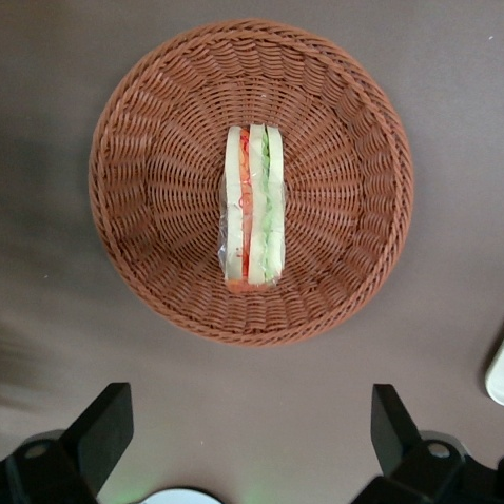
The round reddish-brown basket located at x=147, y=159 has a width of 28.7 centimetres.
Looking through the camera, the sandwich located at x=253, y=206 is about 33.2 centimetres away.
The vector from the round reddish-brown basket located at x=147, y=159 to the sandwich located at x=253, y=206 has a length of 14.2 centimetres.
